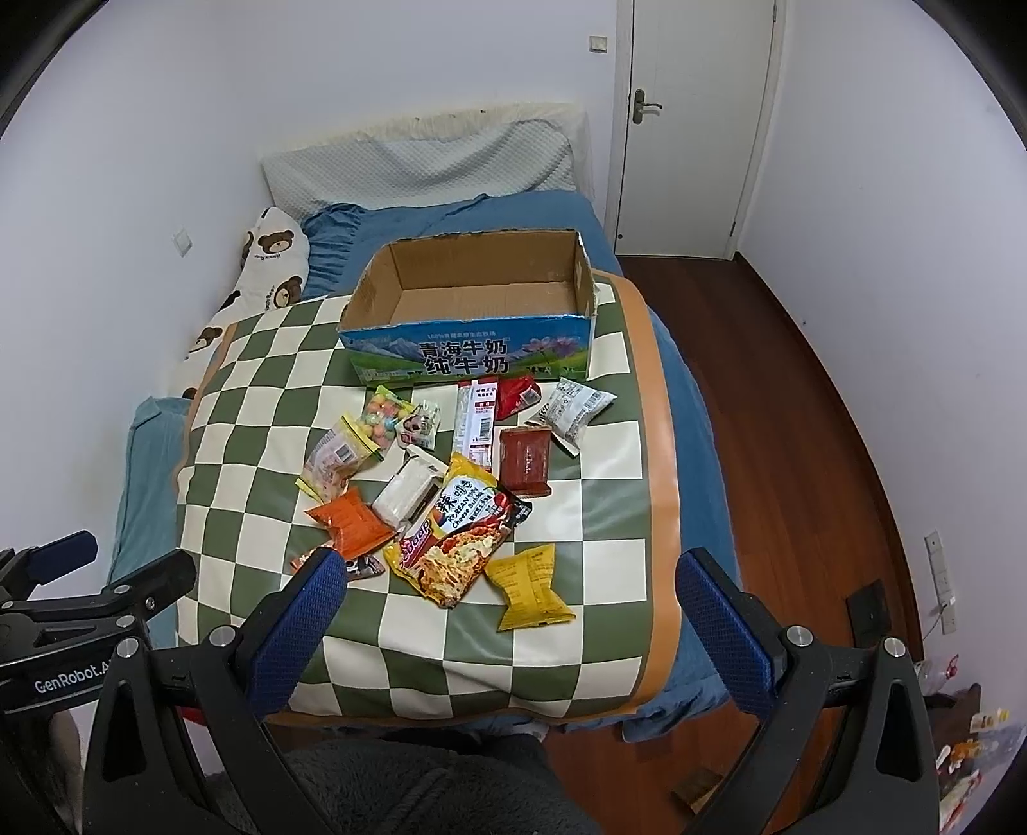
how wide is the dark red pack at (x=527, y=461), more than 2 cm?
(a) Yes
(b) No
Answer: a
Measure the dark red pack at (x=527, y=461) for me, longest side.
(a) 4.7 cm
(b) 8.7 cm
Answer: b
What is the depth value of the green-and-white checked mat at (x=257, y=412)?
(a) 53.7 cm
(b) 95.0 cm
Answer: a
which is nearer, the white door at (x=694, y=129) or the yellow noodle pack at (x=459, y=534)
(a) the white door
(b) the yellow noodle pack
Answer: b
Of the open cardboard milk box at (x=469, y=357) and the small yellow packet at (x=530, y=588), which lies nearer to the camera?
(a) the open cardboard milk box
(b) the small yellow packet
Answer: b
